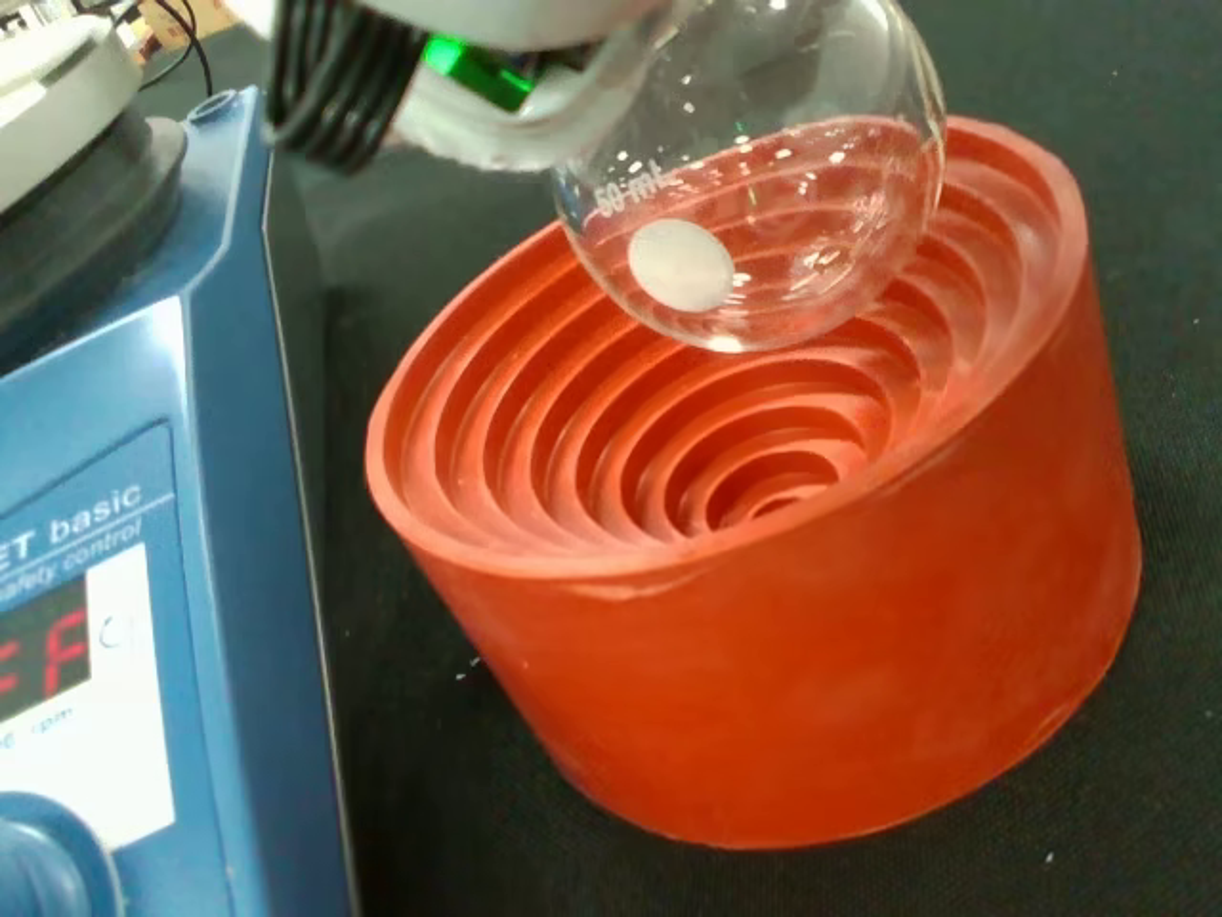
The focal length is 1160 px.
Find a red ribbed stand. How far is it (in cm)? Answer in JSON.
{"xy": [764, 612], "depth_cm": 11.8}
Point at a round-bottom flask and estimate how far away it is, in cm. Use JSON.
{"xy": [764, 201], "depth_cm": 14.1}
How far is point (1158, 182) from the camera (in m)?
0.215
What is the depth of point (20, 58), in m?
0.228
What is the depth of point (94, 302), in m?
0.212
